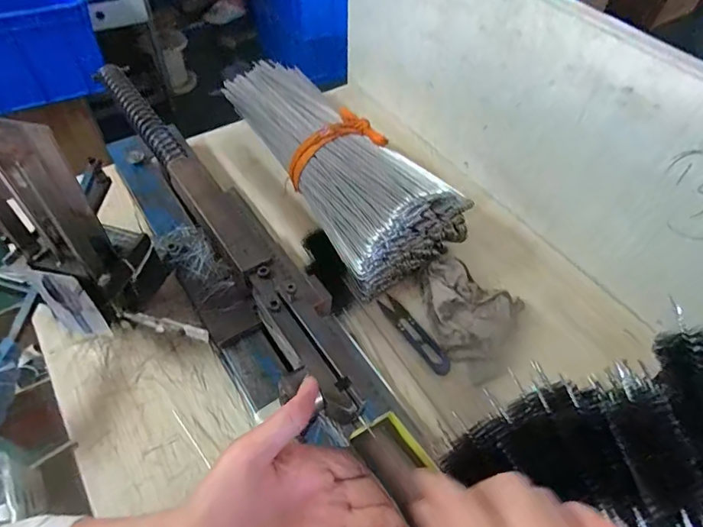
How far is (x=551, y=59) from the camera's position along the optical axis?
1.605 feet

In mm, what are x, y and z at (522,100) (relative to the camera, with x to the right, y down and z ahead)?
(209, -199, 551)

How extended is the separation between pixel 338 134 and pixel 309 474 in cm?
43.0

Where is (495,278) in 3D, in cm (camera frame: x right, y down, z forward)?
(18.9, 2.0, 59.3)

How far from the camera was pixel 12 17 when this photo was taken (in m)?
1.199

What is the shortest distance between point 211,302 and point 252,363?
0.272ft

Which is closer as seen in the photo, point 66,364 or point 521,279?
point 66,364

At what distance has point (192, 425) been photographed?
1.501 feet

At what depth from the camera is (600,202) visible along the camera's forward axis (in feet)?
1.760

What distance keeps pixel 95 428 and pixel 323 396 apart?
28.4 centimetres

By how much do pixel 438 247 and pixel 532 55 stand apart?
0.797 ft

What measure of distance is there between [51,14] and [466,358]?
4.663 feet

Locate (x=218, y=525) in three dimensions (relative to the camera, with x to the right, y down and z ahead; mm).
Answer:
(-75, 147, 253)

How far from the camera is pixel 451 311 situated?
0.526 meters

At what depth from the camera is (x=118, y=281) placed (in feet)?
1.361

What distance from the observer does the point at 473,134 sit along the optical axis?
0.651 m

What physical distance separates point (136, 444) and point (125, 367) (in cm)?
8.8

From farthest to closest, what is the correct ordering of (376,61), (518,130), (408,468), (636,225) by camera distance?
(376,61) → (518,130) → (636,225) → (408,468)

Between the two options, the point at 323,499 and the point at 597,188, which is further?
the point at 597,188

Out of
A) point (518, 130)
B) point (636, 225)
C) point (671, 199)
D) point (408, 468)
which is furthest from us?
point (518, 130)

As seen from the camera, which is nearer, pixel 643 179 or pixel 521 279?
pixel 643 179

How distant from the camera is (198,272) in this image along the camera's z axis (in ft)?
1.656

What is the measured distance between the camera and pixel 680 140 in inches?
16.44
